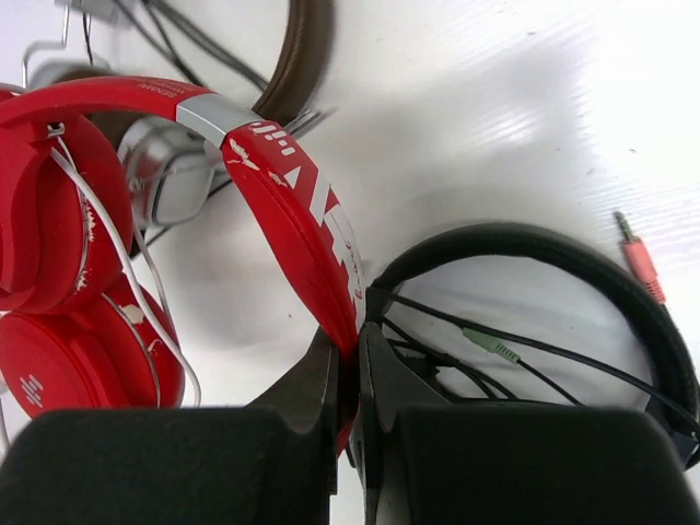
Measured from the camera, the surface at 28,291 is 6 in away.
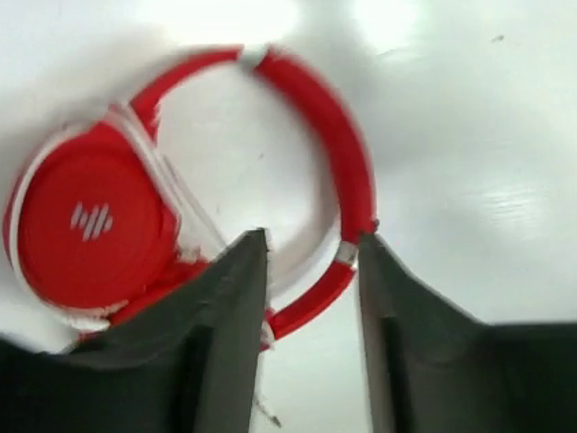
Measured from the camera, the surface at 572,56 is 16 in away.
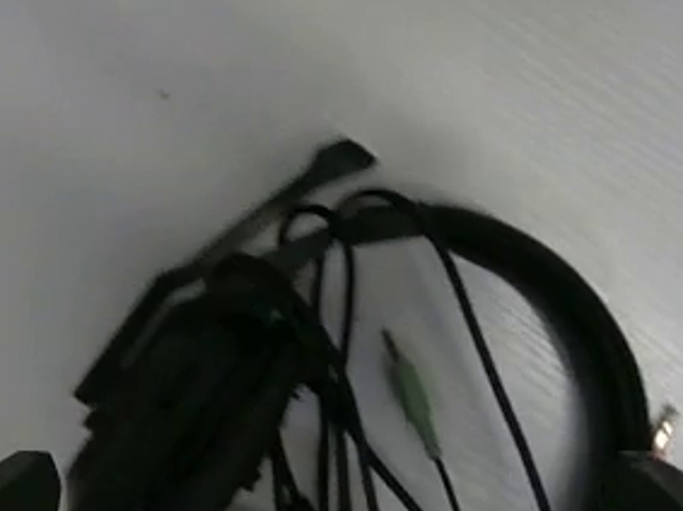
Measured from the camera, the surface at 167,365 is 10 in away.
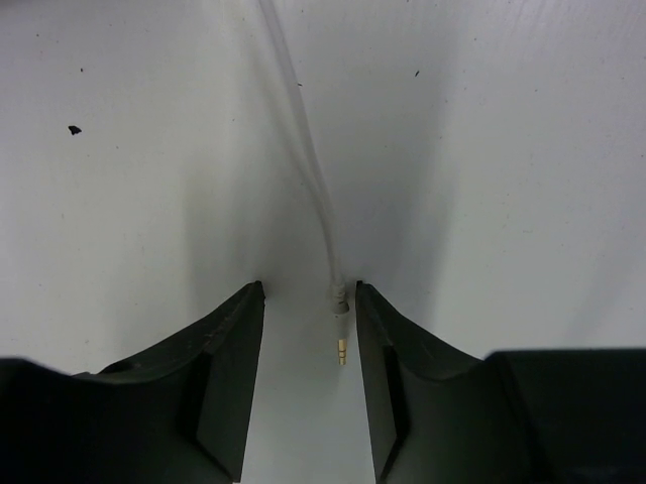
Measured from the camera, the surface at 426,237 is 6 in away.
